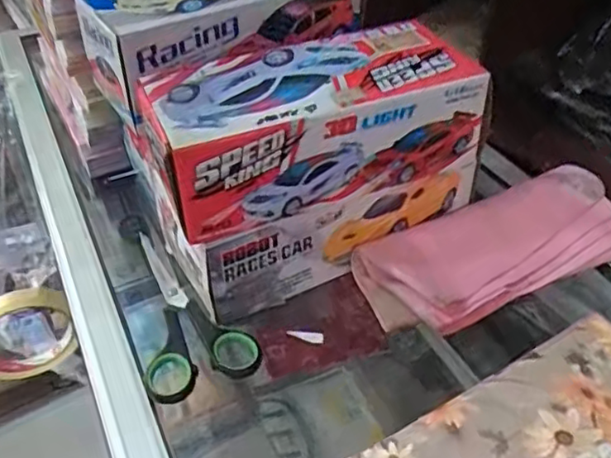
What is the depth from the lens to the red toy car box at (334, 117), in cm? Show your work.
Opposite edges: (158, 167), (490, 75)
True size across the line of sight ≈ 23.9 cm
Size in pixels = √((490 − 158)² + (167 − 75)²) = 345 px
Focal length ≈ 630 px
Distance from the camera = focal length × true size / size in pixels = 630 × 23.9 / 345 = 43.6 cm
